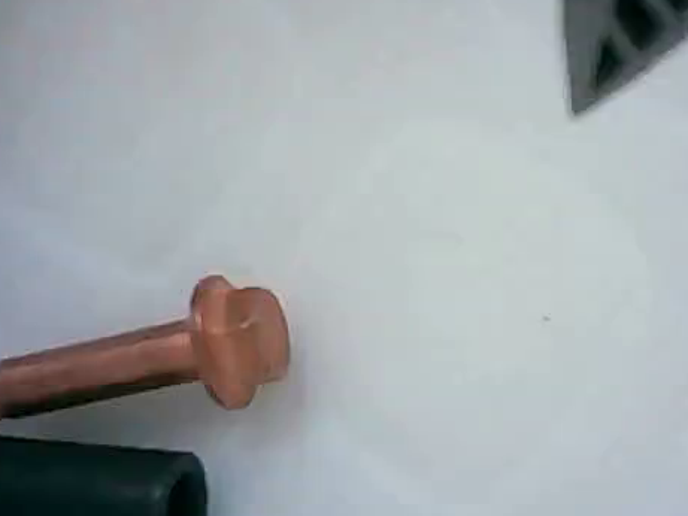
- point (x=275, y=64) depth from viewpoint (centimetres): 20.5
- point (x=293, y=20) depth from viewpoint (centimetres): 20.2
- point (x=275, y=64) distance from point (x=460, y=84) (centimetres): 5.7
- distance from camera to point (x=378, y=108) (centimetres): 21.0
